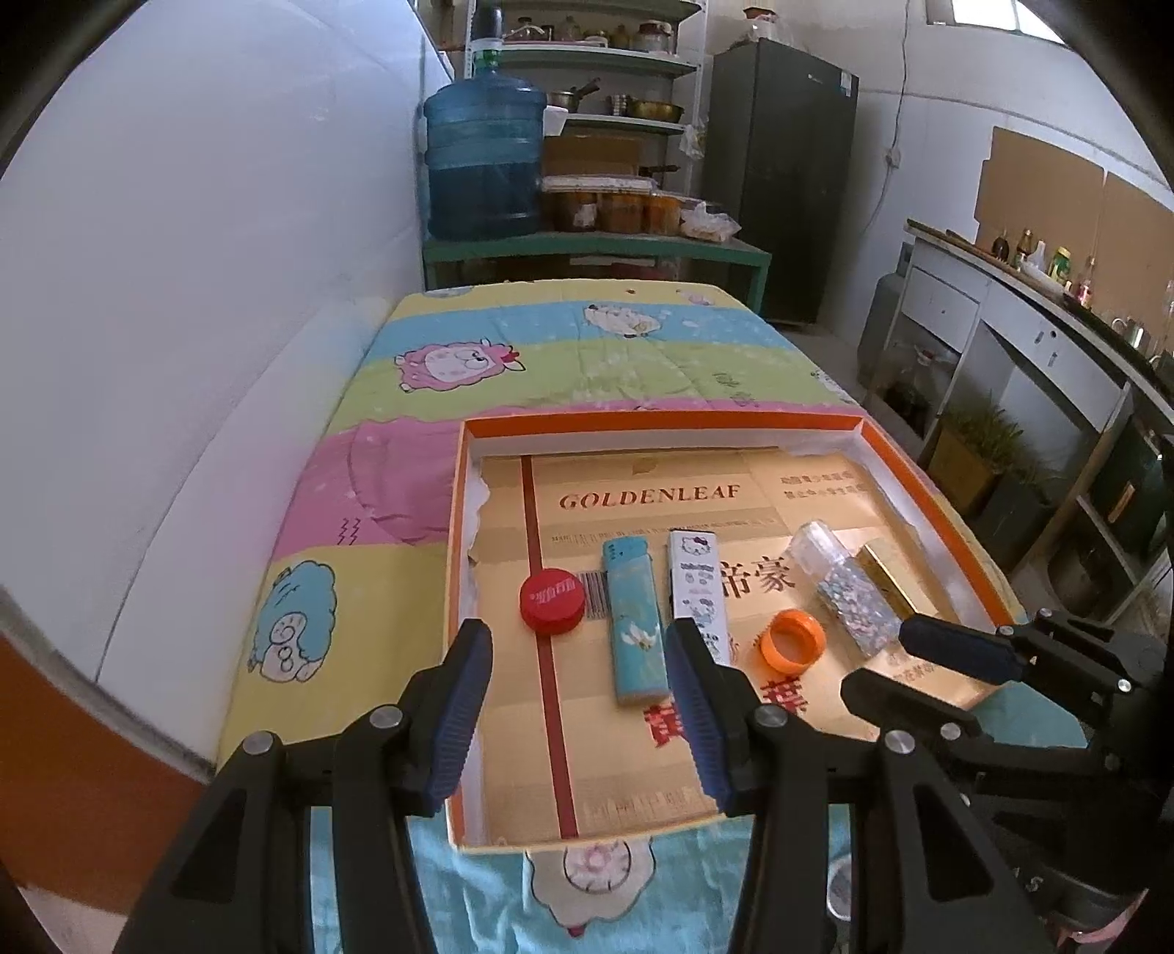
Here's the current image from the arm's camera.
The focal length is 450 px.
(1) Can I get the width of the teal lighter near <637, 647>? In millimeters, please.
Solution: 21 mm.
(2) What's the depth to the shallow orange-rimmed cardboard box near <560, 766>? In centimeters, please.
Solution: 15.6 cm.
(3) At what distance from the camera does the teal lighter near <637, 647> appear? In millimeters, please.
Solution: 182 mm.
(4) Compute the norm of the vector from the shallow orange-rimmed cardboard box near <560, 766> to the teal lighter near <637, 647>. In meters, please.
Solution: 0.059 m.
